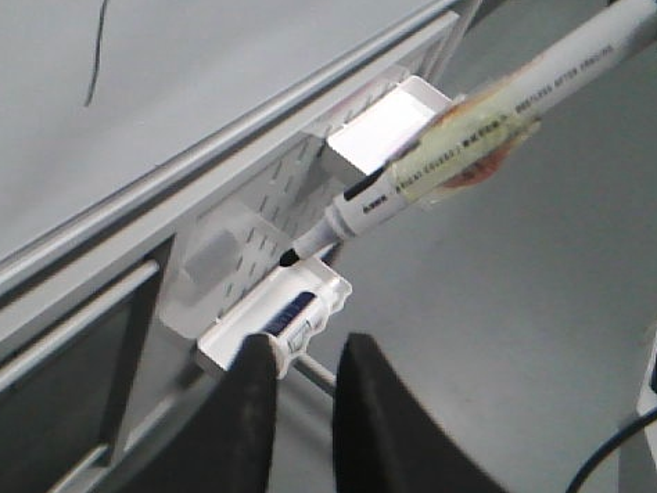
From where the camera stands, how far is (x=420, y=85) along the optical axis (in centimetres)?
72.7

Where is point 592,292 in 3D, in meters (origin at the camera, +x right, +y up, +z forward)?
(0.599, -0.103, 1.593)

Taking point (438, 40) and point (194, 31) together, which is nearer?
point (194, 31)

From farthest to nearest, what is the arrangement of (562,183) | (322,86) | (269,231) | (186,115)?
1. (562,183)
2. (269,231)
3. (322,86)
4. (186,115)

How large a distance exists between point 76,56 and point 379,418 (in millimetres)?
201

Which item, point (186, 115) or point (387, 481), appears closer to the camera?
point (387, 481)

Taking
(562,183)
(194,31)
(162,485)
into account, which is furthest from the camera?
(562,183)

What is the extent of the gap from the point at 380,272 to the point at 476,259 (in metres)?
0.250

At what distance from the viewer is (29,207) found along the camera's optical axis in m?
0.276

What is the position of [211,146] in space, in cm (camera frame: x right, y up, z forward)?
(-6.7, 5.7, 38.6)

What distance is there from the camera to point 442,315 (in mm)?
1402

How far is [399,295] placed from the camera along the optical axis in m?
1.397

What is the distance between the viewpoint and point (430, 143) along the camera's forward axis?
0.642 ft

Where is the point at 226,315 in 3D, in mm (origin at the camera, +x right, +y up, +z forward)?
(-106, -71, 717)

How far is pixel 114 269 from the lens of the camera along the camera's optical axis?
0.377 metres

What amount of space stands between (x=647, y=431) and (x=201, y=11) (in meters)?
0.382

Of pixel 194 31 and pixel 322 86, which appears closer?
pixel 194 31

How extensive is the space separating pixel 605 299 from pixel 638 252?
9.39 inches

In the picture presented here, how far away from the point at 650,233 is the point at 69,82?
1.828 metres

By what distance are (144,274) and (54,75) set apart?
0.216m

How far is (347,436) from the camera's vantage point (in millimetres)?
101

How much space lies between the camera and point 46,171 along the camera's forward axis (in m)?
0.270

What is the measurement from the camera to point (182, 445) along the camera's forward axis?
80 mm
